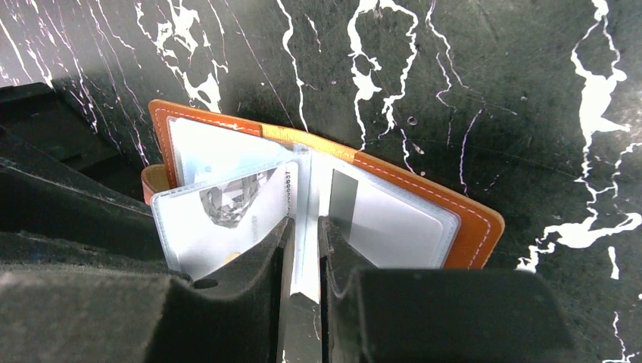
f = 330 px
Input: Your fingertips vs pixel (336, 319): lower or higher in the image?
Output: higher
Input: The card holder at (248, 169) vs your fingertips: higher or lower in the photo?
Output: higher
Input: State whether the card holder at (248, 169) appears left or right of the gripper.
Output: left
